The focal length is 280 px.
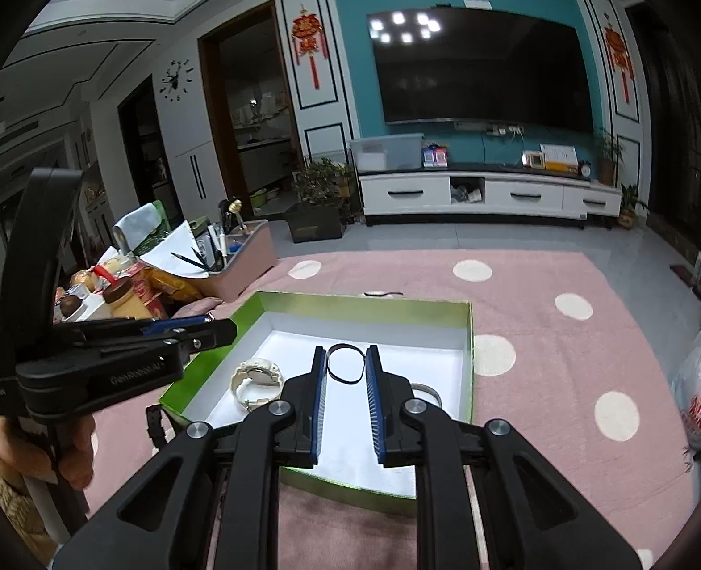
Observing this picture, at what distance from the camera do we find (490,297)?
0.38 meters

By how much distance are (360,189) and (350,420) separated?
1.73 metres

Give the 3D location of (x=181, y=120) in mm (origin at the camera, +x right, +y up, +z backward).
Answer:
(-1748, 1706, -2071)

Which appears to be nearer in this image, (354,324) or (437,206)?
(354,324)

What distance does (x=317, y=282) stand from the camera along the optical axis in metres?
0.51

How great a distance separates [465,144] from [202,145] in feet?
7.84

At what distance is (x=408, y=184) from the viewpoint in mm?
1689

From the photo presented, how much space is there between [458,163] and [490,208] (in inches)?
16.49

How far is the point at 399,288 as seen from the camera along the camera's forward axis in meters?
0.45

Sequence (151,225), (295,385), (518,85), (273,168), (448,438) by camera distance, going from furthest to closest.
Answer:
(273,168), (518,85), (151,225), (295,385), (448,438)

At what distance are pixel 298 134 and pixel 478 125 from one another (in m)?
1.40

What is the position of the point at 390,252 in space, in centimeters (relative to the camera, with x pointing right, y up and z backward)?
(7.9, 6.4, -54.3)

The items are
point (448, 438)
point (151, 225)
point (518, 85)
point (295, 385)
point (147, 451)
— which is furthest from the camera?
point (518, 85)

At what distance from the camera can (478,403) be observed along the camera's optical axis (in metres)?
0.24

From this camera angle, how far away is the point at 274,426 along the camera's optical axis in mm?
68

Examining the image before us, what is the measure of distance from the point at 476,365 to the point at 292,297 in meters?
0.24

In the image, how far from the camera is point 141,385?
3.27 inches

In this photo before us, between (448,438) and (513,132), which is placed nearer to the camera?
(448,438)

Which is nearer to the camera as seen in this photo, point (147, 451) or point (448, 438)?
point (448, 438)

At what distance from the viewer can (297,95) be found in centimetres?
177.1

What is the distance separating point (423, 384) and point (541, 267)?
344mm

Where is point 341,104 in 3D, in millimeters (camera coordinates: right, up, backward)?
(-66, 1353, -1752)

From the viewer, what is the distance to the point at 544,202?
4.799ft
